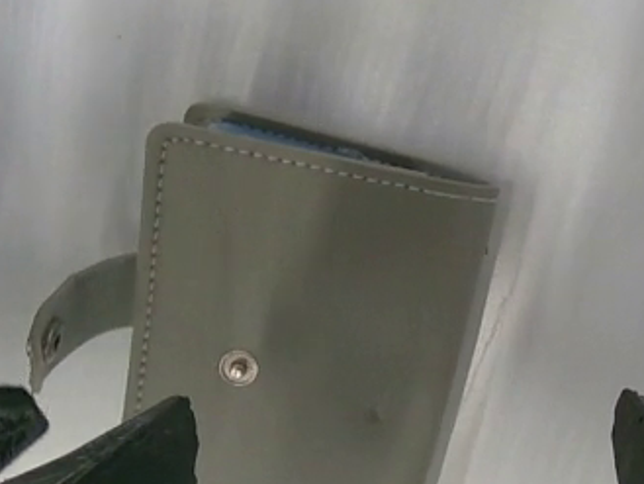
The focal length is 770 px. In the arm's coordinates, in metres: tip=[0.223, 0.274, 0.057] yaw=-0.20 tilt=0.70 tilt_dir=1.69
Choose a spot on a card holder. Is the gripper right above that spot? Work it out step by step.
Card holder: pixel (310, 351)
Spot straight below the gripper: (444, 367)
Error right in the image ≈ -0.030 m
Error up in the image ≈ 0.003 m
Image right, in the arm's axes = (cos(yaw), sin(yaw)) = (cos(-0.20), sin(-0.20)) = (0.980, -0.199)
Image up, in the arm's axes = (-sin(yaw), cos(yaw)) = (0.199, 0.980)
Move = error right × image right + error up × image up = -0.030 × (0.980, -0.199) + 0.003 × (0.199, 0.980) = (-0.029, 0.009) m
New position = tip + move = (0.223, 0.274) + (-0.029, 0.009) = (0.194, 0.283) m
Length of the move = √((-0.029)² + 0.009²) = 0.030 m
Lined up (within 0.02 m)? 0.030 ≥ 0.02, so no
